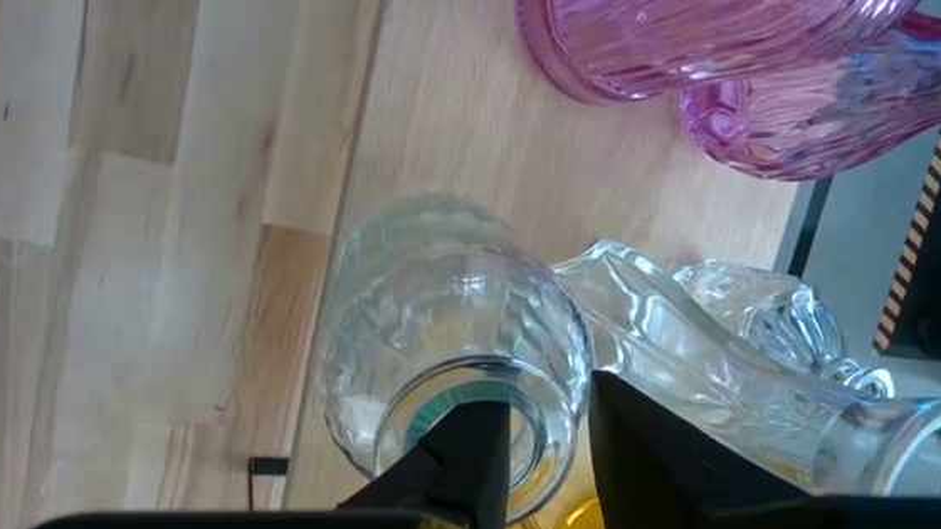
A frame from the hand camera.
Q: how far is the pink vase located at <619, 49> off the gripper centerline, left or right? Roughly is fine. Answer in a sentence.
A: The left-right offset of the pink vase located at <619, 49> with respect to the end effector is 2 cm right.
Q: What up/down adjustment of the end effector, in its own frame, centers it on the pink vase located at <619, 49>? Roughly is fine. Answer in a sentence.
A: To bring the jaws onto the pink vase located at <619, 49> vertically in the wrist view, the gripper should travel 7 cm up.
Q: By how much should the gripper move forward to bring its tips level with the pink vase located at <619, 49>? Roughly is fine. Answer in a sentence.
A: The along-axis distance from the fingertips to the pink vase located at <619, 49> works out to 7 cm.
